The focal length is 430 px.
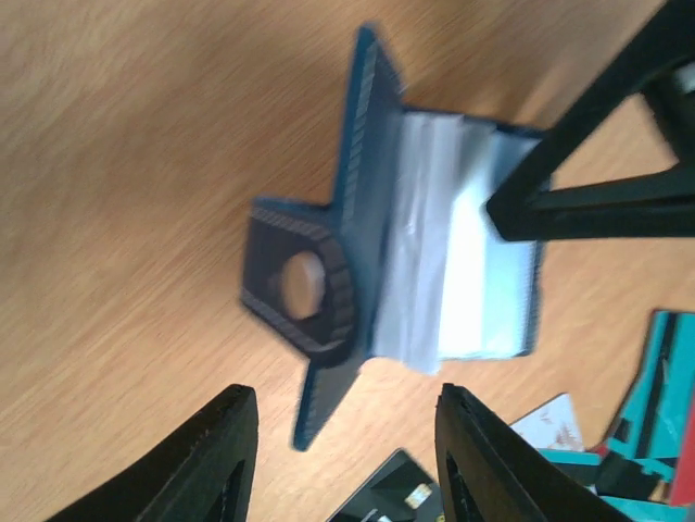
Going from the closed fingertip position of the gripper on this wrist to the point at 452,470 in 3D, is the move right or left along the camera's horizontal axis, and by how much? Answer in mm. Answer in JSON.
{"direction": "right", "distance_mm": 21}

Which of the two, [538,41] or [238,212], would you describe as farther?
[538,41]

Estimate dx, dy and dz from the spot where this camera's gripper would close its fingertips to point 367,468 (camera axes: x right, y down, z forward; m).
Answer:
(0.010, 0.060, 0.093)

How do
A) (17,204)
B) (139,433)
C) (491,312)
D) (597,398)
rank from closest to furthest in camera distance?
(17,204) < (139,433) < (491,312) < (597,398)

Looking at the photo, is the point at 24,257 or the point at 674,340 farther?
the point at 674,340

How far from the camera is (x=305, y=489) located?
18.1 centimetres

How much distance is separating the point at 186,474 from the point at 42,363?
11.5 cm

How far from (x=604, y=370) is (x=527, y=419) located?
0.053 metres

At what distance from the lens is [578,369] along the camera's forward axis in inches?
8.62

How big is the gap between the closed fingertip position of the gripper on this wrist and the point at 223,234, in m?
0.086

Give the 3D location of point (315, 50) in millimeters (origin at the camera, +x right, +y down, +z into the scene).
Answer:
(-10, -76, 155)

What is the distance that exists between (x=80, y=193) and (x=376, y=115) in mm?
103

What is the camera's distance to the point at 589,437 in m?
0.229

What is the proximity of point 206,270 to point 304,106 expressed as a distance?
0.070 m

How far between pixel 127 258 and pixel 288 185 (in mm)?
62

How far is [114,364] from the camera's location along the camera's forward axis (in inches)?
5.91

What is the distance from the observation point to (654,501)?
25.1cm

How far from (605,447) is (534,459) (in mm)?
218

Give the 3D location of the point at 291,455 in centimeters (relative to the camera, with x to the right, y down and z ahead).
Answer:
(-2.2, 8.2, 17.6)

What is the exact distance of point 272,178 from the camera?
0.157 meters

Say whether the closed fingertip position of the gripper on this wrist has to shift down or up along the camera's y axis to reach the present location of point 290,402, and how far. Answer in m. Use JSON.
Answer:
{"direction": "down", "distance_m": 0.025}

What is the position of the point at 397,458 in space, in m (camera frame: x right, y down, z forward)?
(0.025, 0.091, 0.192)

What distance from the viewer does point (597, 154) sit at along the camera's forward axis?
20.2 centimetres

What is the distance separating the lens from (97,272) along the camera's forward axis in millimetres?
144

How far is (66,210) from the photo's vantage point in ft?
0.455

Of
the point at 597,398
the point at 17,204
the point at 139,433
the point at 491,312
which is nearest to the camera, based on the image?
the point at 17,204
